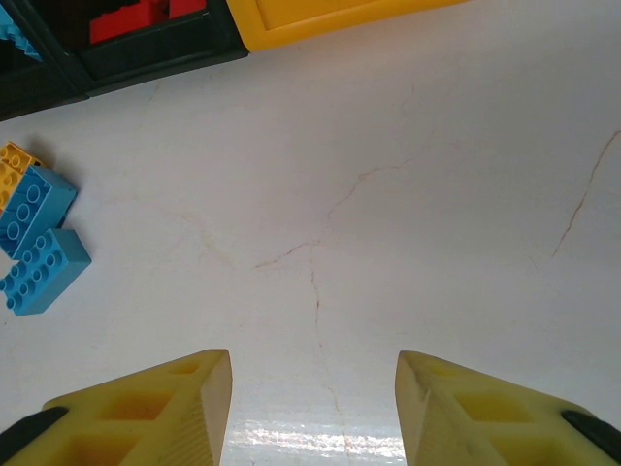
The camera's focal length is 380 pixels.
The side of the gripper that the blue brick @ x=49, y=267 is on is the left.
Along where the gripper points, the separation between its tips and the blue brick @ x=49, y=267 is 0.16m.
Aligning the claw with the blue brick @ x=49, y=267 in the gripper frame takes 0.19m to the left and 0.07m down.
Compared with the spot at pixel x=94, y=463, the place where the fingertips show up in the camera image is higher.
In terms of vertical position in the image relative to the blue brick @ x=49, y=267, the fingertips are further down.
